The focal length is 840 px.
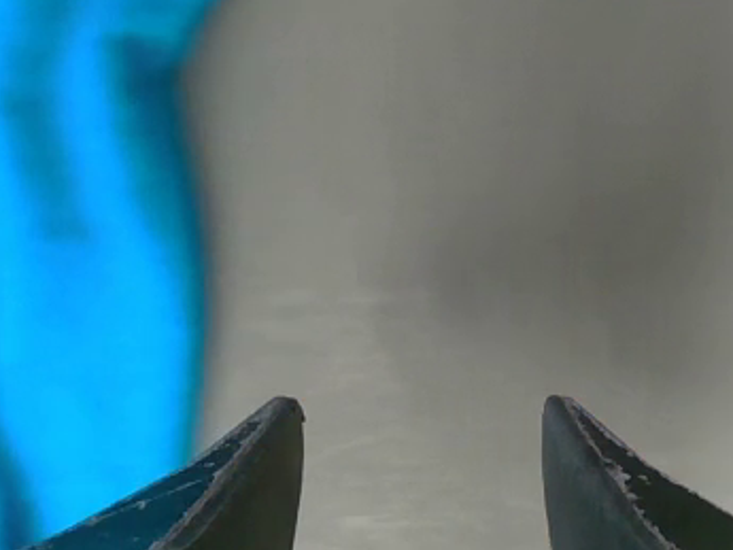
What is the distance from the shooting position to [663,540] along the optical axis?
3.19 inches

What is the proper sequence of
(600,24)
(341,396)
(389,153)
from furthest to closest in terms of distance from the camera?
1. (341,396)
2. (389,153)
3. (600,24)

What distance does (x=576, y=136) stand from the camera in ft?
0.478

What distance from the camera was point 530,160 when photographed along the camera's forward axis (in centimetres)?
15.1

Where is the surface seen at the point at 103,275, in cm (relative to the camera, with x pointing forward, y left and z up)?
(18.6, 5.7, 0.0)

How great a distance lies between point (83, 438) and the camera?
208 millimetres

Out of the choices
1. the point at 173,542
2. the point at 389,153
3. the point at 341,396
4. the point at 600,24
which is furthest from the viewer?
the point at 341,396

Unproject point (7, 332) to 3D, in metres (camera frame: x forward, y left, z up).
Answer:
(0.200, 0.083, -0.013)

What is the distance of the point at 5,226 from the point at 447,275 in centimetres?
9.5

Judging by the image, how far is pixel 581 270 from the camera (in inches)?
5.97

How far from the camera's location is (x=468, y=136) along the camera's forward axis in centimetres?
15.4

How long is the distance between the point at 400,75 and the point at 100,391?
0.342 feet

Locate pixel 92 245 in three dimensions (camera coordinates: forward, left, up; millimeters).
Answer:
(183, 58, 6)

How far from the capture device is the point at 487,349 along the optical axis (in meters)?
0.164

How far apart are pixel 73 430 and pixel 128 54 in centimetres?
9.5

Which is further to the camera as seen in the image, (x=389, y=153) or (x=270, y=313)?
(x=270, y=313)

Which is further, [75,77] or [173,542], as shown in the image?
[75,77]

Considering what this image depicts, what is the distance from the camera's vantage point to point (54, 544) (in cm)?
8.5

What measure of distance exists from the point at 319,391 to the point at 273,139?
5.5 centimetres

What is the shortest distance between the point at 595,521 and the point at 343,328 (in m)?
0.087

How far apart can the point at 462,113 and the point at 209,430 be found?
3.89 inches

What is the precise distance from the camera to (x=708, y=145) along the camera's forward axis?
136 mm

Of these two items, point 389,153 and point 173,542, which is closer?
point 173,542
